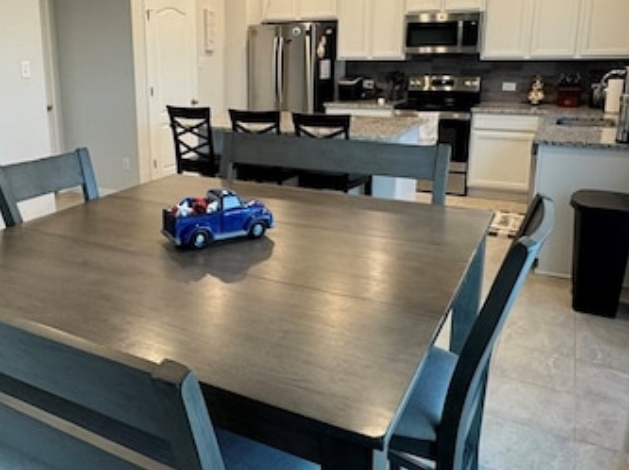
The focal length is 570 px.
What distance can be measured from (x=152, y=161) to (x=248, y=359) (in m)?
4.66

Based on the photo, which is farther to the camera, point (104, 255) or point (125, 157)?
point (125, 157)

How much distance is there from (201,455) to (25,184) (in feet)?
4.50

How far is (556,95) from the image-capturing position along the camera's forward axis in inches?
222

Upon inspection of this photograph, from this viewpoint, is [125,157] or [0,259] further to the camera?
[125,157]

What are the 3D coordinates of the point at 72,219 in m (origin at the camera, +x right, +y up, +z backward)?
(-0.76, 0.05, -1.69)

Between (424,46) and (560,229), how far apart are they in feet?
8.71

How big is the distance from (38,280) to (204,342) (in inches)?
19.4

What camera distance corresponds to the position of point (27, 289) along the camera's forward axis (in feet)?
3.90

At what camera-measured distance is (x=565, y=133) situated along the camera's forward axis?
12.3 ft

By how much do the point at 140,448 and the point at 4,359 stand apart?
32cm

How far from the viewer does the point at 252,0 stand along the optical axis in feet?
19.8

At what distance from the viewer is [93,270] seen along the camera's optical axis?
131 centimetres

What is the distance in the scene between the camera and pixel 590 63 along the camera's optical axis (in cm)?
560

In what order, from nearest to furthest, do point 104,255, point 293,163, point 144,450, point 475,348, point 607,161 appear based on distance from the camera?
point 144,450, point 475,348, point 104,255, point 293,163, point 607,161

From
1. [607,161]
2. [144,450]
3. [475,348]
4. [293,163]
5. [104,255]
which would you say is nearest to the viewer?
[144,450]

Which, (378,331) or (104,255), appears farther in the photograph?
(104,255)

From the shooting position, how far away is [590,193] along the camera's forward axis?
3350mm

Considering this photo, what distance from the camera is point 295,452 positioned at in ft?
3.12

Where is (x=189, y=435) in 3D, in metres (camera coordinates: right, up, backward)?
(-0.15, -0.23, -0.67)

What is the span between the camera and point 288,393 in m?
0.89

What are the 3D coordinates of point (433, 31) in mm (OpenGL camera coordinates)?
(1122, 1988, -5574)

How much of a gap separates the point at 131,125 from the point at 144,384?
190 inches
